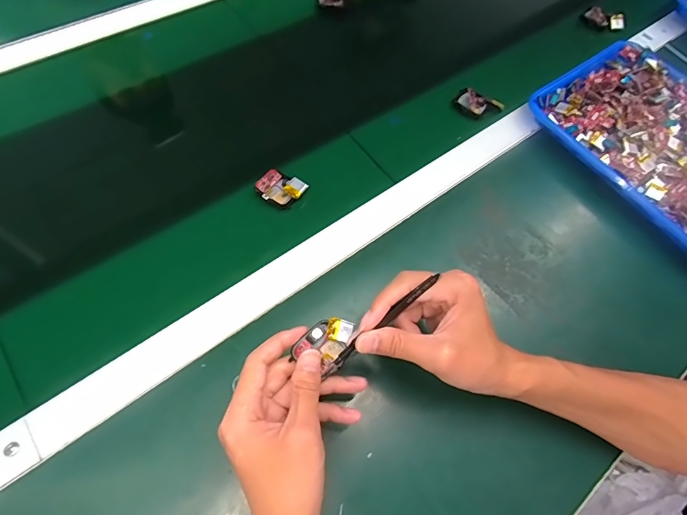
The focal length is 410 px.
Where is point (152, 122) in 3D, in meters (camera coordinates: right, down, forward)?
(-0.550, -0.388, 1.168)

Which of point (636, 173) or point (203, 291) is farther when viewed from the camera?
point (636, 173)

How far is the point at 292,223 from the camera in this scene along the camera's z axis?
44.1 cm

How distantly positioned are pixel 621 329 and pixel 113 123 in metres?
1.259

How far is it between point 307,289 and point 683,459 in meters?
0.349

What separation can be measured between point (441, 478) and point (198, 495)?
199 millimetres

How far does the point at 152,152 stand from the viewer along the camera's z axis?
1.226m

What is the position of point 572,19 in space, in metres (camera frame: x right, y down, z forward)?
(0.376, -0.392, 0.659)

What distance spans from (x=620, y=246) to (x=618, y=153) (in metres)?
0.116

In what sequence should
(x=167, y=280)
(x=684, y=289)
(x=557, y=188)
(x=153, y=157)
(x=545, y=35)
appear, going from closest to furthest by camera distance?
(x=167, y=280) → (x=684, y=289) → (x=557, y=188) → (x=545, y=35) → (x=153, y=157)

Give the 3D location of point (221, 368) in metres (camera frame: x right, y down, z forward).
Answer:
(-0.110, 0.099, 0.367)

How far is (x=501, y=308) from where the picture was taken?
0.421 metres

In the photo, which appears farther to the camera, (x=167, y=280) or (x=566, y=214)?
(x=566, y=214)

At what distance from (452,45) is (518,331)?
1.364m

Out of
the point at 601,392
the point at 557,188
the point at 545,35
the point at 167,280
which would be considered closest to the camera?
the point at 601,392

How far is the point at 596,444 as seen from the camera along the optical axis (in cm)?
35.9

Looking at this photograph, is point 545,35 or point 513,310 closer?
point 513,310

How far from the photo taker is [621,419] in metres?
0.332

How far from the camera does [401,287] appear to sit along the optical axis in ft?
0.999

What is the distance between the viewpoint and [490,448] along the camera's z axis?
14.32 inches

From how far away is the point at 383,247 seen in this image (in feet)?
1.415

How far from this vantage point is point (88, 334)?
0.352 metres

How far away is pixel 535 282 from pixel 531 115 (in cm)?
22.7
